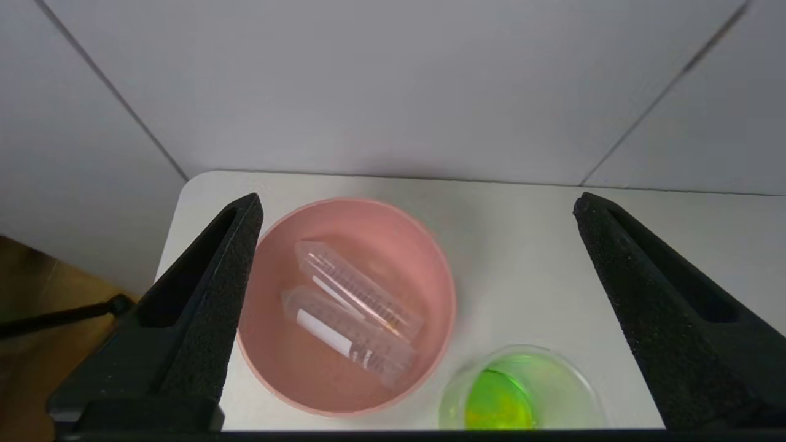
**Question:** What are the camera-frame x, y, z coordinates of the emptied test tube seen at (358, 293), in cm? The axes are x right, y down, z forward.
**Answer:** [-2.5, 6.3, 32.9]

